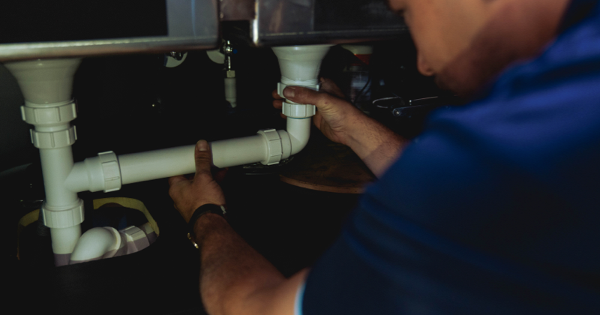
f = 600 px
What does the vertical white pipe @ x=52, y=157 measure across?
3.8cm
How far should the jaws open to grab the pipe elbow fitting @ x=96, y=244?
3.5cm
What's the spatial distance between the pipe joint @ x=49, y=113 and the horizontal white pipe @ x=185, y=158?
18.1cm
